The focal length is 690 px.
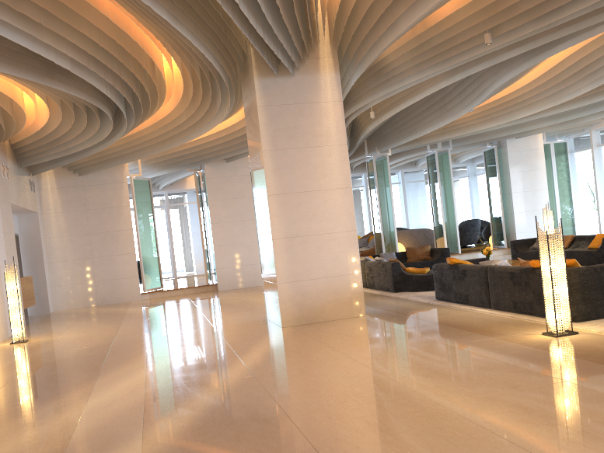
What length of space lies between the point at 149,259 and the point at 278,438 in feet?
51.4

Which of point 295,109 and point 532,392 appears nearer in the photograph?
point 532,392

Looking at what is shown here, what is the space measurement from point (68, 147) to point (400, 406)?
452 inches

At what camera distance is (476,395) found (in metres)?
4.77

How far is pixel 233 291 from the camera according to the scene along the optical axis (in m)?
18.2

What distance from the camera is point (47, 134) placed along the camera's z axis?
1393 cm

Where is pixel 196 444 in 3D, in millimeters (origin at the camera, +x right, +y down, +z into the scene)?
(-674, 1394, 4362)

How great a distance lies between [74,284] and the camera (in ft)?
60.8

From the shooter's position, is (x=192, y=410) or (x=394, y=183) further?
(x=394, y=183)

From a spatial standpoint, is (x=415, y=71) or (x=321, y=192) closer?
(x=321, y=192)

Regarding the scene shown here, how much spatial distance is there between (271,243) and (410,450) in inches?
243

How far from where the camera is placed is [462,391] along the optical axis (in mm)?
4943

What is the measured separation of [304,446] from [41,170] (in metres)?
14.8

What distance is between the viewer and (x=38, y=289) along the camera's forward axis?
58.3 feet

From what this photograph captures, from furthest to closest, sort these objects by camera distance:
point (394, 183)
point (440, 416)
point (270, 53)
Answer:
point (394, 183) > point (270, 53) > point (440, 416)

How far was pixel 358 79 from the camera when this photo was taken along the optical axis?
12283mm

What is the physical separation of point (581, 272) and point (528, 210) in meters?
14.5

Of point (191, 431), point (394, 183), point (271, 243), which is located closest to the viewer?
point (191, 431)

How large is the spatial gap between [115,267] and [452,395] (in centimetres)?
1519

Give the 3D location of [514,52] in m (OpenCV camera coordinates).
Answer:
(3.07, -2.51, 9.98)

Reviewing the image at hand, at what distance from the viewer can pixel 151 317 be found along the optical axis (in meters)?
13.5

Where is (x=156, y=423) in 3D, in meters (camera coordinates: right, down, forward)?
(-1.07, 1.45, 5.04)

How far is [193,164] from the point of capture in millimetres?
19253
